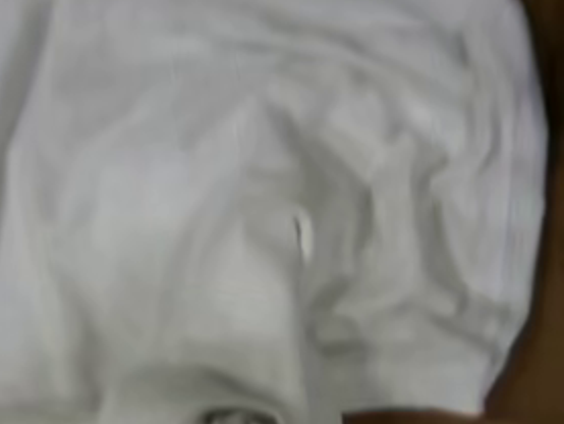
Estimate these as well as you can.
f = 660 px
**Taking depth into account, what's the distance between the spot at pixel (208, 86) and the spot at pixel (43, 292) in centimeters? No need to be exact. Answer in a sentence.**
The vector from the spot at pixel (208, 86) to the spot at pixel (43, 292) has a length of 11 centimeters.

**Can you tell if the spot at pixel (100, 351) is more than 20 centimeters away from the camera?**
Yes

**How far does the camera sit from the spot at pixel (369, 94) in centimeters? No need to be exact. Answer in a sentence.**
The spot at pixel (369, 94) appears at a camera distance of 26 centimeters.

